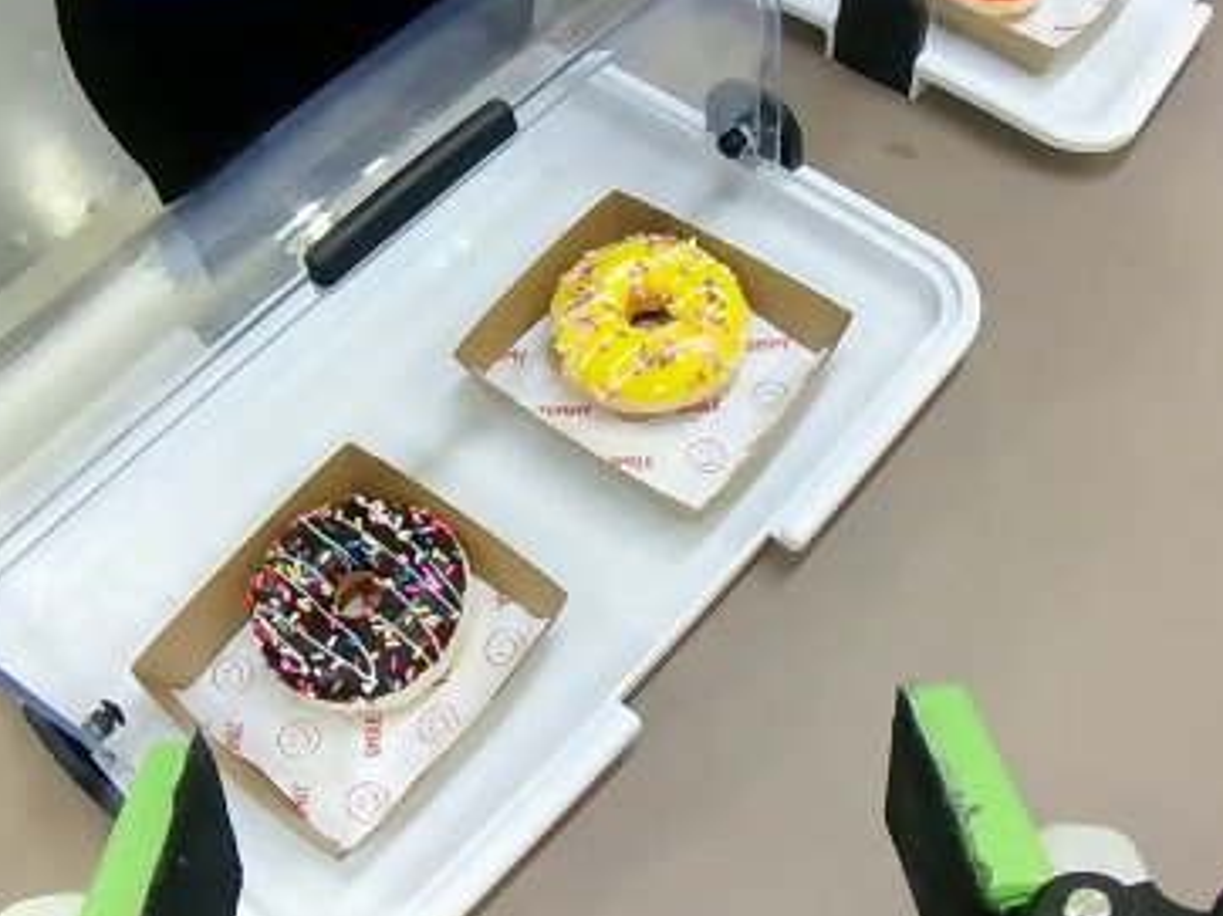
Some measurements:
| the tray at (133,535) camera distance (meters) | 0.568 |
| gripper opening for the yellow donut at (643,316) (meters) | 0.092 |
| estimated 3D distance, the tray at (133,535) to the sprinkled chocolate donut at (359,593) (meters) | 0.140 |
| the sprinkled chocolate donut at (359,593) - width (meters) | 0.091 |
